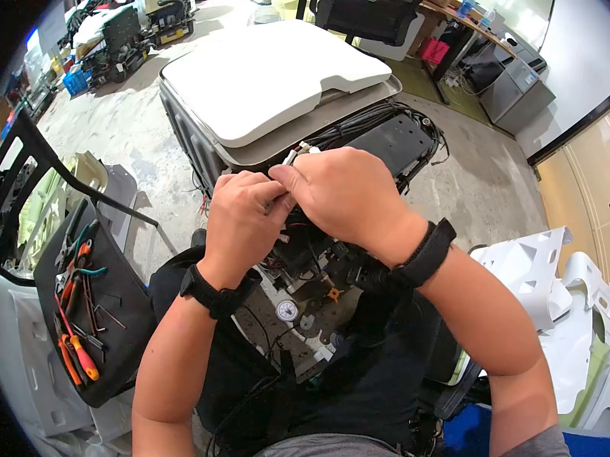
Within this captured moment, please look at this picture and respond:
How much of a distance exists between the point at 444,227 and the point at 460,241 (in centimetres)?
106.1

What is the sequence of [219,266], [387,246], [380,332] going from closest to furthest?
[387,246]
[219,266]
[380,332]

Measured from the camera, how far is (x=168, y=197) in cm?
88.1

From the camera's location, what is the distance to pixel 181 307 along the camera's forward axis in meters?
0.202

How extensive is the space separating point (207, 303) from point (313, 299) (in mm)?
381

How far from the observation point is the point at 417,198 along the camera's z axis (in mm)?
1026

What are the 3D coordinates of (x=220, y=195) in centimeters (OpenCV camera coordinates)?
(-8.1, -3.2, 21.4)

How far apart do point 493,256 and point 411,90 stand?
1286mm

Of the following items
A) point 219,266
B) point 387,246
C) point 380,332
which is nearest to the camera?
point 387,246

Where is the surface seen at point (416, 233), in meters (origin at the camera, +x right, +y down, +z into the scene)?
(0.087, 0.003, 0.171)

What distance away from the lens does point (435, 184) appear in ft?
3.553

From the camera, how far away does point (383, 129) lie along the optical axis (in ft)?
1.117

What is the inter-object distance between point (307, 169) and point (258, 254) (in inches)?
3.68

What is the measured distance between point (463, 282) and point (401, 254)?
59 mm

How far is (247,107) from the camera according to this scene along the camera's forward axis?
0.919ft

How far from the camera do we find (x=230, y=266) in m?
0.208

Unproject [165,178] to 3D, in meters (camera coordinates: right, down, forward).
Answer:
(-0.628, -0.230, 0.910)

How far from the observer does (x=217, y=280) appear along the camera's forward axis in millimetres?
207

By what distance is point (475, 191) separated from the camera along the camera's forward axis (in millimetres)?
1131

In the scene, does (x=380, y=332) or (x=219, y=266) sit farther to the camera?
(x=380, y=332)

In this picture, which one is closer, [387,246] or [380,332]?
[387,246]

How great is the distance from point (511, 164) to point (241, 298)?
7.230 ft
